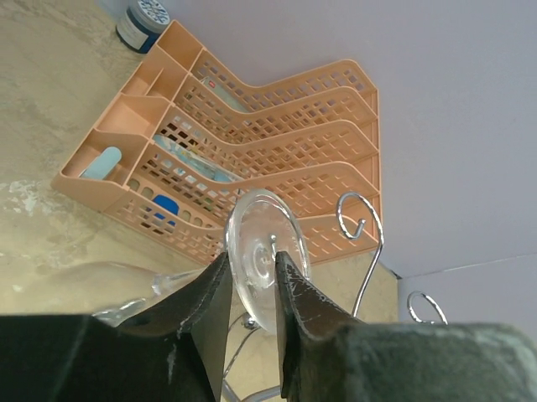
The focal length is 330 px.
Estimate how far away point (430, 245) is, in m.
0.887
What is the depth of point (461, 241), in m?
0.848
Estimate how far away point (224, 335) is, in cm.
11.9
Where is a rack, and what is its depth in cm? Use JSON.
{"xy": [300, 141], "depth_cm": 49.2}
